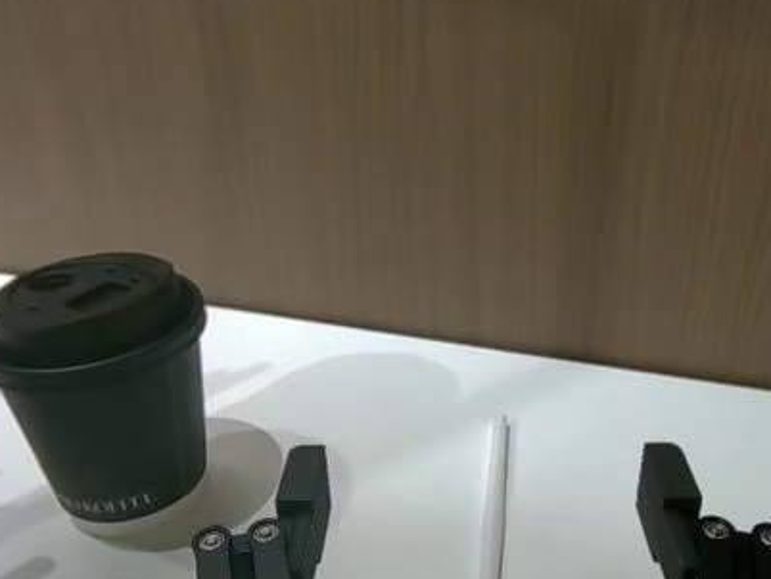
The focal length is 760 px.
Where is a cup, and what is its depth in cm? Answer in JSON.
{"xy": [85, 340], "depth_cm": 27.4}
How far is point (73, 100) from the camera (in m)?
0.478
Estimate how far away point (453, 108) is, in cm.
40.4
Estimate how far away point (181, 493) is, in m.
0.330
